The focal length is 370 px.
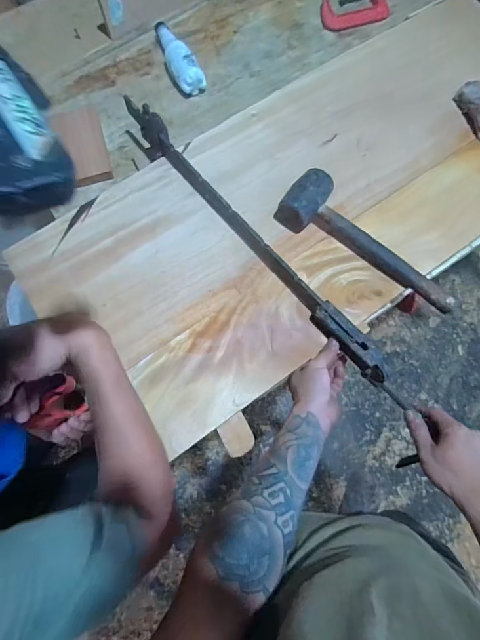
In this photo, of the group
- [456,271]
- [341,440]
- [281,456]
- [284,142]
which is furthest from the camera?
[456,271]

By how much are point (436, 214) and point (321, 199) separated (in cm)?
22.4

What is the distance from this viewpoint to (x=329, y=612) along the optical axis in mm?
308

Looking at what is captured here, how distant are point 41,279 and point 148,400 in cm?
27.6

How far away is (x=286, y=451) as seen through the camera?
472 millimetres

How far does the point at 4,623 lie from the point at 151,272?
47.5 cm

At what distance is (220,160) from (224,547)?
23.45 inches

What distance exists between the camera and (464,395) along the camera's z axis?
4.525ft

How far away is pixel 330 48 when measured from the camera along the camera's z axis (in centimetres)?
86.1

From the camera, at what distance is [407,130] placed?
71.4 cm

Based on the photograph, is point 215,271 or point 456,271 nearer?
point 215,271

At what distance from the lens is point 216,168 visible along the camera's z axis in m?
0.658

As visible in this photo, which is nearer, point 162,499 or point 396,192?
point 162,499

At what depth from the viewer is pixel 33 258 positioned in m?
0.619

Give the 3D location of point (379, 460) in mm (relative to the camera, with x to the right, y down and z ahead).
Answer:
(496, 498, 1313)

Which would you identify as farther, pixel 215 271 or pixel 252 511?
pixel 215 271

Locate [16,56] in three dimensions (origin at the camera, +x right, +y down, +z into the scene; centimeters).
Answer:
(-48.8, -57.5, 80.3)

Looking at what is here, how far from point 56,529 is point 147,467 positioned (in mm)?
108

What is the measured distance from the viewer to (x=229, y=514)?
1.355 feet

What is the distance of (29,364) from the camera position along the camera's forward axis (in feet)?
1.190

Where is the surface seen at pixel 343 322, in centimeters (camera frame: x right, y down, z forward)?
(15.7, 0.4, 55.9)

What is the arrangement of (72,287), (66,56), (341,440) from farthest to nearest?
1. (341,440)
2. (66,56)
3. (72,287)

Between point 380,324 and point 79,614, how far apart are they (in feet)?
4.484
